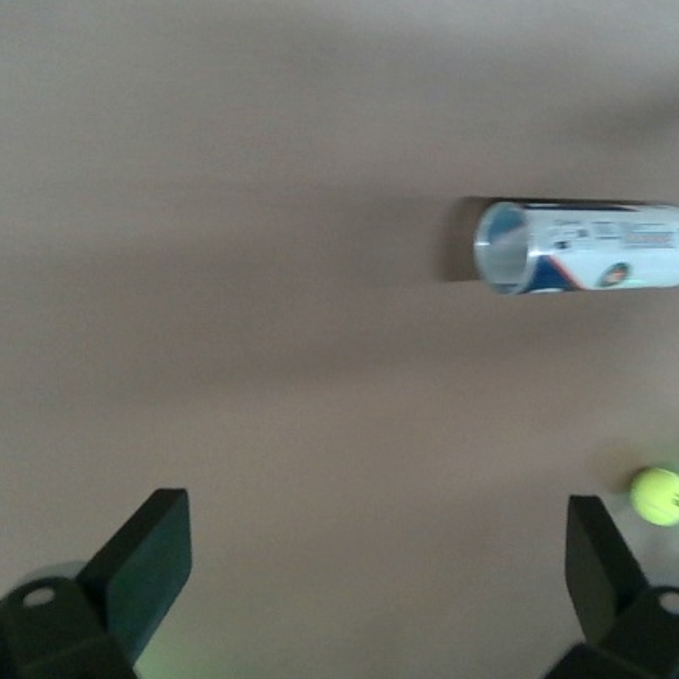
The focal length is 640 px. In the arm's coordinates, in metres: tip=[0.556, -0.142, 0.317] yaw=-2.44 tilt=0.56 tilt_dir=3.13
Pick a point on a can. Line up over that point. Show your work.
Can: pixel (534, 247)
Where the gripper would land: (196, 198)
Offset right in the image ≈ 0.226 m
Offset up in the image ≈ -0.052 m
Image right, in the arm's axes = (cos(yaw), sin(yaw)) = (cos(-2.44), sin(-2.44)) = (-0.764, -0.645)
Image up, in the arm's axes = (-sin(yaw), cos(yaw)) = (0.645, -0.764)
Move = offset right × image right + offset up × image up = 0.226 × (-0.764, -0.645) + (-0.052) × (0.645, -0.764) = (-0.206, -0.106) m
New position = tip + move = (0.556, -0.142) + (-0.206, -0.106) = (0.350, -0.248) m
Distance to move = √((-0.206)² + (-0.106)²) = 0.232 m
Lined up before the move (within 0.02 m)? 0.232 ≥ 0.02, so no
